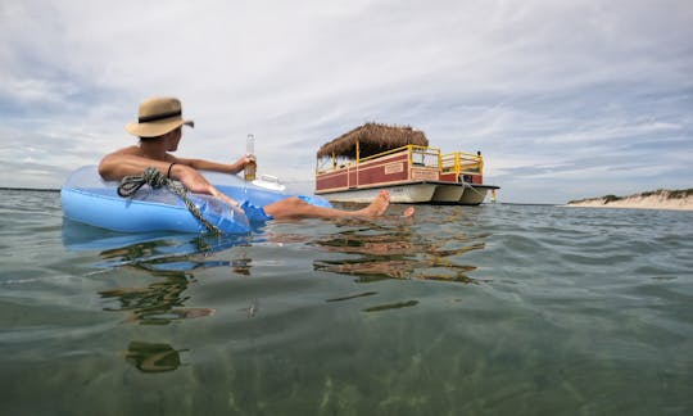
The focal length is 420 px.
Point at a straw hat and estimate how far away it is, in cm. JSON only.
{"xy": [158, 117], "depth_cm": 181.0}
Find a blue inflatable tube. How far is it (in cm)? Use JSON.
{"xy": [163, 204], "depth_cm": 163.7}
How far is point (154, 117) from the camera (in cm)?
180.2
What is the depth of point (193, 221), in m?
1.611
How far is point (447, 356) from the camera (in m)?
0.783
